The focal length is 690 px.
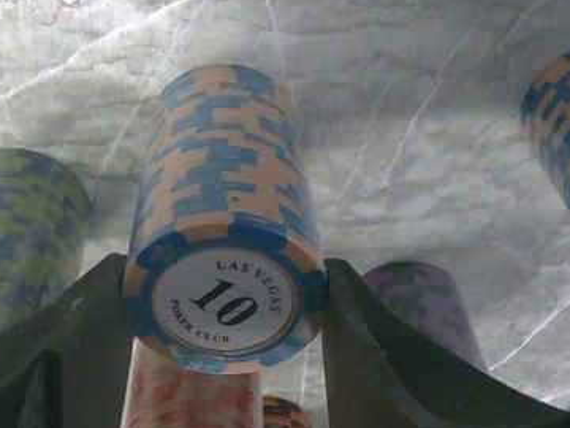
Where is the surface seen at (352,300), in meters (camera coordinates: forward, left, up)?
(0.113, -0.011, -0.014)

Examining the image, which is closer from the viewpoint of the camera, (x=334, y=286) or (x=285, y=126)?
(x=334, y=286)

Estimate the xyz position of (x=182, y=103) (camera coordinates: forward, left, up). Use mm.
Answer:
(161, 24, 26)

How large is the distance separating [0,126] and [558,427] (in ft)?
0.56

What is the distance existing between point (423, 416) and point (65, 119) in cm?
14.3

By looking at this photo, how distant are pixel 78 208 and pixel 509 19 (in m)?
0.12

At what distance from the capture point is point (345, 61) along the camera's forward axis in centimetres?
17.5

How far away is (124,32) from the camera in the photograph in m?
0.17

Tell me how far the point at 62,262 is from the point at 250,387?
0.07 m

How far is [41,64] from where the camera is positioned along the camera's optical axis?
170mm

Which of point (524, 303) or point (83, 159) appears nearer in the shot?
point (83, 159)

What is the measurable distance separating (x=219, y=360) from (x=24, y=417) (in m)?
0.06

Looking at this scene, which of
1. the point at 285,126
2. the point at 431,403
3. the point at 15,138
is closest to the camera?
the point at 431,403

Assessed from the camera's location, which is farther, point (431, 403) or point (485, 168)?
point (485, 168)

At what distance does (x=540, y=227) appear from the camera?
0.699 feet

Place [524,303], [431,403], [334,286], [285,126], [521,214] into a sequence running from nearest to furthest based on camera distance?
[431,403] < [334,286] < [285,126] < [521,214] < [524,303]

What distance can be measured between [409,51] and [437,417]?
0.13m

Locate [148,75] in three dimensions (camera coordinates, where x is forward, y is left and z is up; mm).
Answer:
(174, 35, 36)

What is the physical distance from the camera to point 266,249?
12.4 cm

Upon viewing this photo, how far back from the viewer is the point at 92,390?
10.7 cm

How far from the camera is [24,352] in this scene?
0.291 feet

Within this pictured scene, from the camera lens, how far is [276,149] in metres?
0.15

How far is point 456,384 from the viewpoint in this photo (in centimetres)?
8.0
